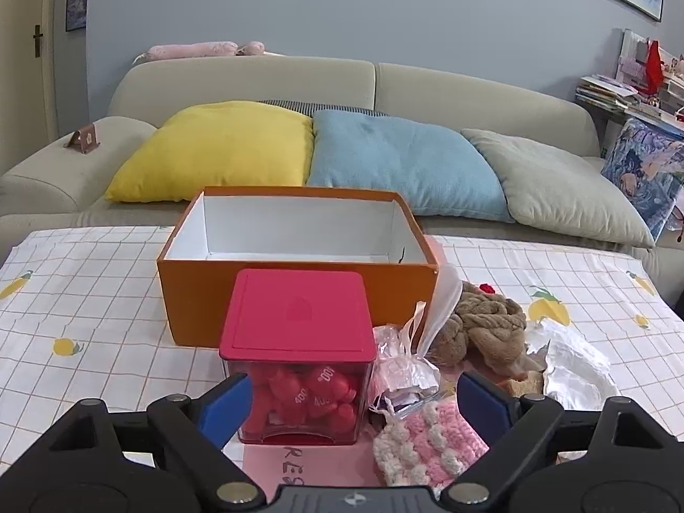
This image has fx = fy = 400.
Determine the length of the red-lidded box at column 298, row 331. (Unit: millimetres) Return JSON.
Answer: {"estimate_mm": 163}
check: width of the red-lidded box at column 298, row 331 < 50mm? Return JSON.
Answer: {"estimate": false}
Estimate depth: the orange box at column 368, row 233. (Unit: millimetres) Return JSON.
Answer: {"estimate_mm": 600}
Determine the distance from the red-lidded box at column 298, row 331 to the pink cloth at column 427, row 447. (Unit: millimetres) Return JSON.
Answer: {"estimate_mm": 138}
